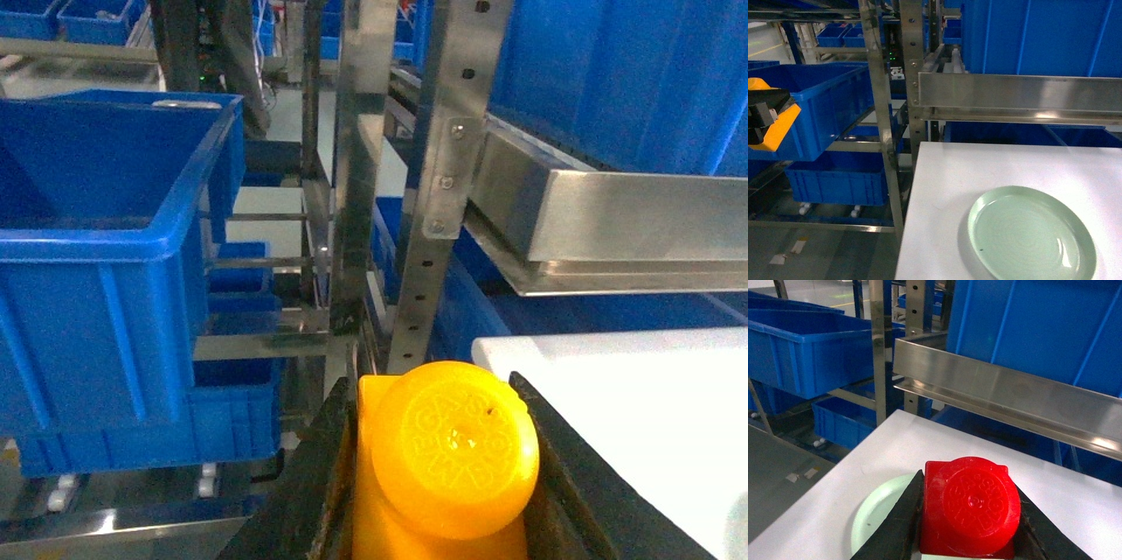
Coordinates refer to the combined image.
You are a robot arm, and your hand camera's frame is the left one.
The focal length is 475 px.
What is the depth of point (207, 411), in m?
0.756
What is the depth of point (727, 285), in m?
0.411
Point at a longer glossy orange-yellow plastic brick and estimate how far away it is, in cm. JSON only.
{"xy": [451, 462], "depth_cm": 6.8}
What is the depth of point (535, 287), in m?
0.381
